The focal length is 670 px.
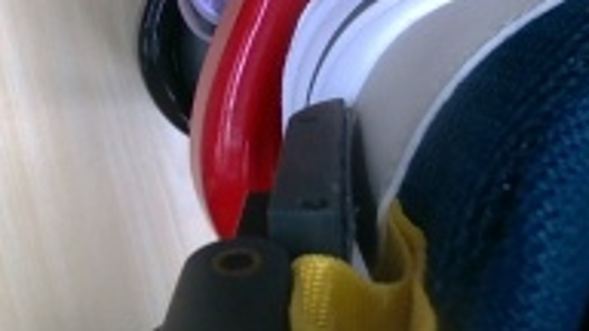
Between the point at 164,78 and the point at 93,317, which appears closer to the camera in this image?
the point at 164,78

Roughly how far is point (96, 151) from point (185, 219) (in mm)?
81

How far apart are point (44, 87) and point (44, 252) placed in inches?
4.64

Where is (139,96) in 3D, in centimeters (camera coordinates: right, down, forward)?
(-10.7, -4.9, 47.2)

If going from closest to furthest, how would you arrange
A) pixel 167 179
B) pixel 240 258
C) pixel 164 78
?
pixel 240 258 < pixel 164 78 < pixel 167 179

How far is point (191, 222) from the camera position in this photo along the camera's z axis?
509 mm

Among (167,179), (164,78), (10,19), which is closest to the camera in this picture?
(164,78)

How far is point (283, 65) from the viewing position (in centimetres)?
17.2

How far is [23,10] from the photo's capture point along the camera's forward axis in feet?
1.435

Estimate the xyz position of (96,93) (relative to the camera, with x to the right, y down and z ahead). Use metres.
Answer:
(-0.134, -0.050, 0.464)

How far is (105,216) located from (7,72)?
0.119 m

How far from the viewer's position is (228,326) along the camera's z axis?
0.214ft

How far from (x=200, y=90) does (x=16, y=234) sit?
347 mm

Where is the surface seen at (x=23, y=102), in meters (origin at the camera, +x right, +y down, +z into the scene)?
(-0.178, -0.042, 0.454)

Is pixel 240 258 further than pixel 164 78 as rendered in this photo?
No

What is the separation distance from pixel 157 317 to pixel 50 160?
14.5 centimetres

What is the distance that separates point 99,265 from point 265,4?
37.6cm

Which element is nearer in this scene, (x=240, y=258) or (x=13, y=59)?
(x=240, y=258)

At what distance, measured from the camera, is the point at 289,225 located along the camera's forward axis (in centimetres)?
8.1

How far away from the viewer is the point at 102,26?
0.453 metres

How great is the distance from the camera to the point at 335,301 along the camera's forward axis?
0.075 metres

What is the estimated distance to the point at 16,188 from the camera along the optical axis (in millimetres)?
470

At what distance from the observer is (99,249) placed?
0.497m
